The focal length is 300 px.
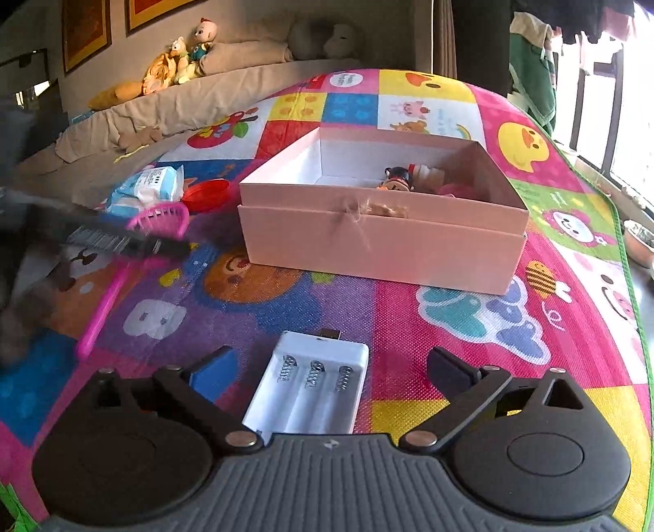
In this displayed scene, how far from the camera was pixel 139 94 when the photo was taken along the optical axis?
1.309m

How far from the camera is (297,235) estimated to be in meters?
0.205

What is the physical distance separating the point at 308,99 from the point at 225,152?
0.191 m

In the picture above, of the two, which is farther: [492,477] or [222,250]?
[222,250]

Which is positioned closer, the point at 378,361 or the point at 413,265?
the point at 378,361

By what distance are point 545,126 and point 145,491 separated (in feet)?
5.497

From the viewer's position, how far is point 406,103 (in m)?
0.492

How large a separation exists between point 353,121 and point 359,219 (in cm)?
37.8

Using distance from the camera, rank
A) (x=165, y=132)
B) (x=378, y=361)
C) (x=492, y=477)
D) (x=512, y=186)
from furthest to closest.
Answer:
1. (x=165, y=132)
2. (x=512, y=186)
3. (x=378, y=361)
4. (x=492, y=477)

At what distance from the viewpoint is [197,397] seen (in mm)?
71

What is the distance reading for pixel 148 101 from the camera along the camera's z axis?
1.223 metres

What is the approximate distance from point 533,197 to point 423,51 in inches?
24.93

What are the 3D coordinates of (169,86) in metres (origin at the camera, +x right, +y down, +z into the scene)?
(-0.869, -1.019, 1.231)

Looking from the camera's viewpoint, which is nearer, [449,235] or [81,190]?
[449,235]

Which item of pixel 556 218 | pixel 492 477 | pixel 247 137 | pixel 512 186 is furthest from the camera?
pixel 247 137

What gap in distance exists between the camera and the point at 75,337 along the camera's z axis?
0.169 metres

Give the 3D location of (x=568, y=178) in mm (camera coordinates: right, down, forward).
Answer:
(441, -181, 415)

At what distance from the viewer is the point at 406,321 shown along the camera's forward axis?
0.594 feet

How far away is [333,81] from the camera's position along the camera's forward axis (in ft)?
1.783

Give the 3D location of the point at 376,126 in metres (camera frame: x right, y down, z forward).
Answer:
(0.077, -0.257, 0.475)

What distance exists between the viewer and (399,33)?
3.235 feet

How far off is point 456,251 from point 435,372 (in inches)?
3.66
